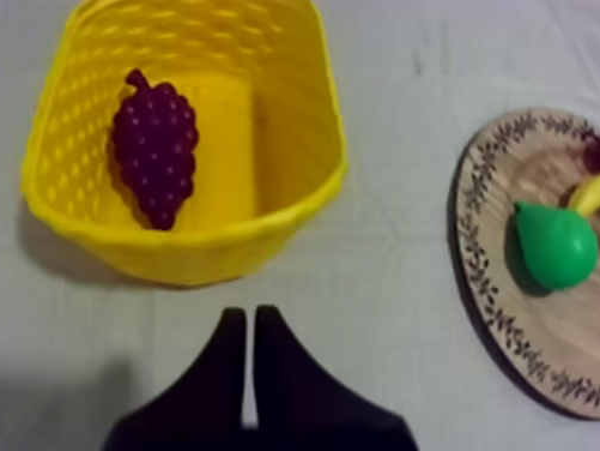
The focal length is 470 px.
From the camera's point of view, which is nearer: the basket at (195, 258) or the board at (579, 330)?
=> The basket
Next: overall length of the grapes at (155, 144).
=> 10.8 cm
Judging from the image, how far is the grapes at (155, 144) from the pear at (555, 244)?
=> 31.8 cm
